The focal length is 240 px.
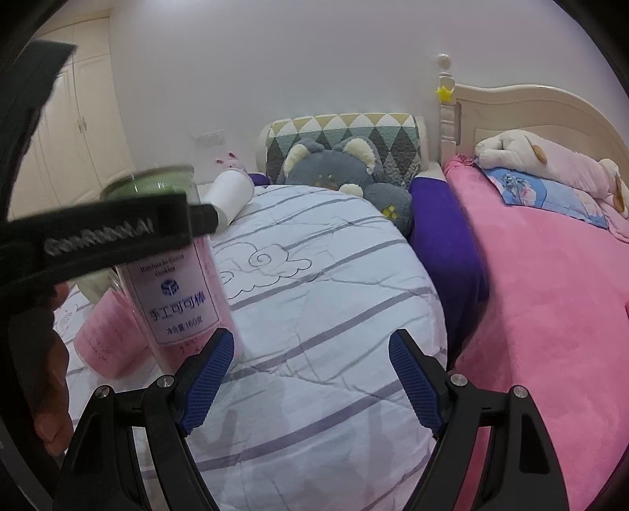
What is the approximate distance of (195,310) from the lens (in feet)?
0.418

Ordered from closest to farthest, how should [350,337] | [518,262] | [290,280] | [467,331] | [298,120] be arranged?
[350,337], [290,280], [518,262], [467,331], [298,120]

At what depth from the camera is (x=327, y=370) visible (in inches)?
5.83

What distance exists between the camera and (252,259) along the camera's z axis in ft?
0.857

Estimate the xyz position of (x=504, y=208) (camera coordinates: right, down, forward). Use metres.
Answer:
(0.578, -0.182, 0.537)

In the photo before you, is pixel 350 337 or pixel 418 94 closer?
pixel 350 337

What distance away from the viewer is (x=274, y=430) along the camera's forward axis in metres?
0.119

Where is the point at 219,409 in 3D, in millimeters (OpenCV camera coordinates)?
(-60, 92, 132)

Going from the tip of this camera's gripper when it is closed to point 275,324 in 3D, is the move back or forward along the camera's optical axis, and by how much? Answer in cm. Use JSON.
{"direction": "forward", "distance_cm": 5.7}

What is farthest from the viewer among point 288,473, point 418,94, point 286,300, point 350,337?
point 418,94

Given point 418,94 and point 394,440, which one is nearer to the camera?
point 394,440

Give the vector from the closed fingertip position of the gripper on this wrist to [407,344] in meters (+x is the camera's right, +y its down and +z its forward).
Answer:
(0.041, -0.004, -0.032)

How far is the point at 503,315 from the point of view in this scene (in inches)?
12.83

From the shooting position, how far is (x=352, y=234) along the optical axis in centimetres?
27.0

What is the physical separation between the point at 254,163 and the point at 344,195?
109.3cm

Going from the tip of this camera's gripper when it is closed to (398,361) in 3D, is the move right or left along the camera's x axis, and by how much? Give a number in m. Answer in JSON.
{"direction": "right", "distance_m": 0.039}

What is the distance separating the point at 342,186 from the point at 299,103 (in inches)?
22.35

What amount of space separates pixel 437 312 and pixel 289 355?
13.4cm

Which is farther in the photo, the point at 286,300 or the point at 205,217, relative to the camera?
the point at 286,300

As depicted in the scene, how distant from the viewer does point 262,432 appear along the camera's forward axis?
0.118 m

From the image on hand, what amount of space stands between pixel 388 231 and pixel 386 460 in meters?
0.231

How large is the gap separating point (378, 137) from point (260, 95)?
661 millimetres

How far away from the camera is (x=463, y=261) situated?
1.359 ft

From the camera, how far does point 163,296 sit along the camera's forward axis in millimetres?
115

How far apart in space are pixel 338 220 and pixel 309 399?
0.723 feet

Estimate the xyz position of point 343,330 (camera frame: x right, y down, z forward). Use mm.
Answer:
(24, 45, 171)

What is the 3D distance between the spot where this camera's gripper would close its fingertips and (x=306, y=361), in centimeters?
3.7
